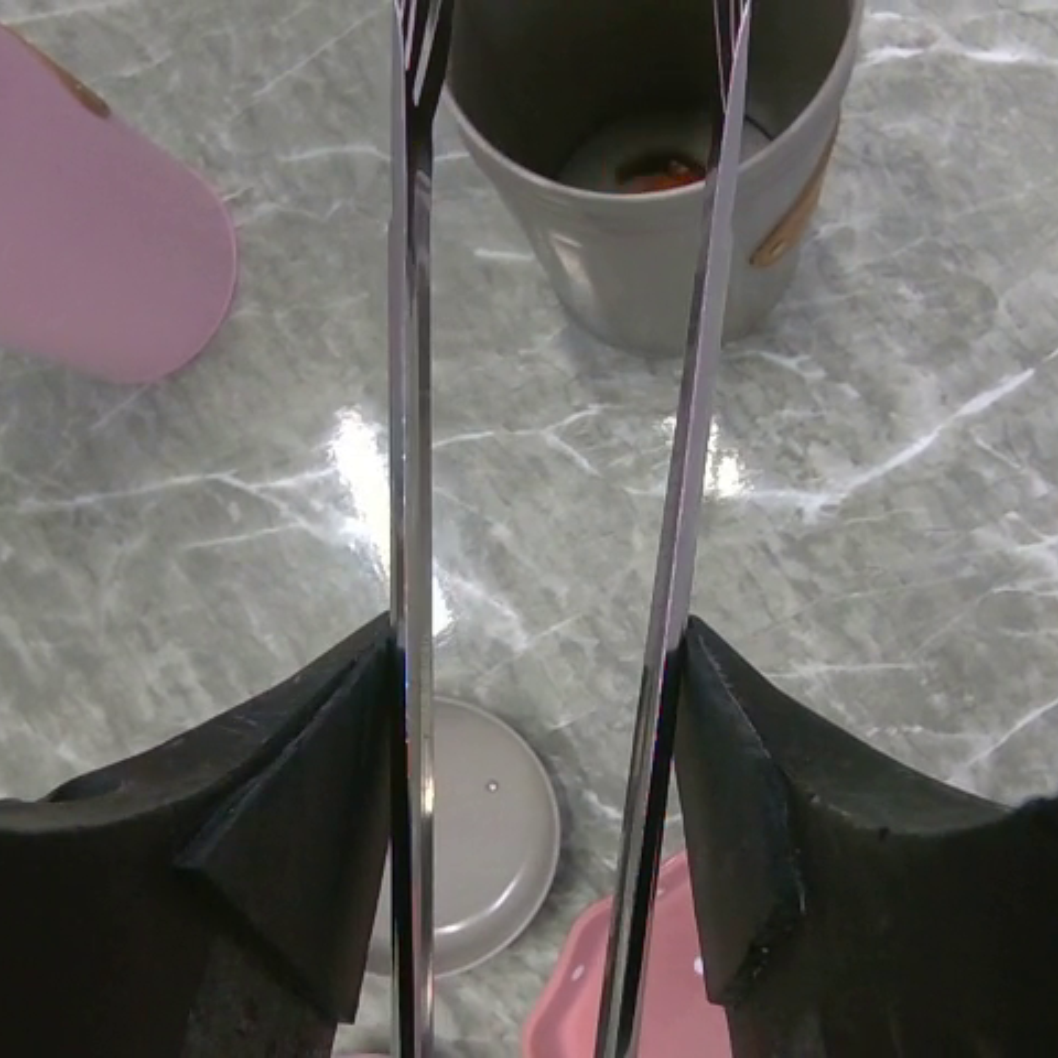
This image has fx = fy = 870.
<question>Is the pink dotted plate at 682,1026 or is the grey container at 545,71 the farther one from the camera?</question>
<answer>The pink dotted plate sits farther back.</answer>
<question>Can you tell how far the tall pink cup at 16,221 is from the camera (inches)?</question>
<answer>I'd estimate 10.8 inches.</answer>
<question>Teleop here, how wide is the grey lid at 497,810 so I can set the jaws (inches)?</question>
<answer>It's about 2.1 inches across.</answer>
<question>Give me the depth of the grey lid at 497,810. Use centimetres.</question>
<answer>It's about 35.8 centimetres away.</answer>
